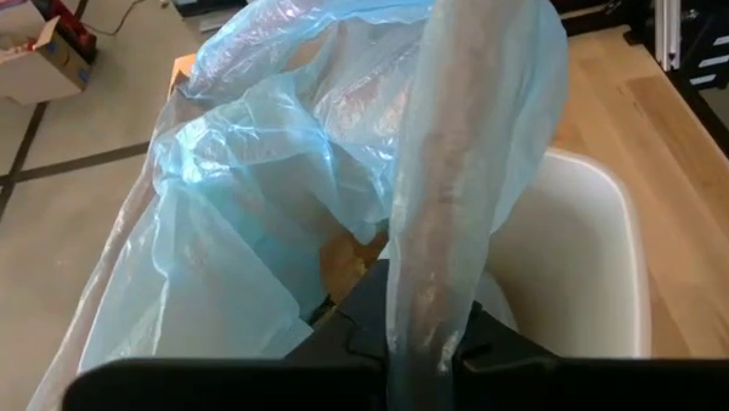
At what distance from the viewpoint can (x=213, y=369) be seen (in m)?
0.03

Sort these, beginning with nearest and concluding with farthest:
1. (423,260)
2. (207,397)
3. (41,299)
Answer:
(207,397), (423,260), (41,299)

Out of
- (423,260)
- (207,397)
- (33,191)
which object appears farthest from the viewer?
(33,191)

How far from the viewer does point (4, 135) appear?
2.10m

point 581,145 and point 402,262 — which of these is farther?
point 581,145

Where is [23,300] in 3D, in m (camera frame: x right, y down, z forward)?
(-1.367, 0.383, 1.547)

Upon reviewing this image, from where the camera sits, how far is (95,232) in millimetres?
1649

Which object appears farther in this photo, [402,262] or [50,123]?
[50,123]

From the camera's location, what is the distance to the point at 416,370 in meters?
0.07

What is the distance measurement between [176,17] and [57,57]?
681 millimetres

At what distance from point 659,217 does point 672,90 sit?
199mm

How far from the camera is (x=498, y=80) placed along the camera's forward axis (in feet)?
0.23

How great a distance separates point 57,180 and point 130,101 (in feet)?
1.72

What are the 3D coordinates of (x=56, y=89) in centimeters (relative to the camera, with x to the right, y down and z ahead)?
(-167.9, -63.2, 210.9)

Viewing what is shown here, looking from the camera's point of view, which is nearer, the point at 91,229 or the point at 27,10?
the point at 91,229

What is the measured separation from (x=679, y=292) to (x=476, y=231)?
0.46 m

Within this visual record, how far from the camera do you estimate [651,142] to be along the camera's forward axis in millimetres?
490

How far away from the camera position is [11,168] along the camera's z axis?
1.97m

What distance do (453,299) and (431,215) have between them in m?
0.02

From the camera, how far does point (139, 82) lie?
2112 millimetres

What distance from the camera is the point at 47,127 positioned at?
81.59 inches

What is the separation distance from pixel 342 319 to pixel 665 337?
44.8 centimetres

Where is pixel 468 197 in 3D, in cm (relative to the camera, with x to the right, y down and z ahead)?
(1.8, -0.1, 7.0)
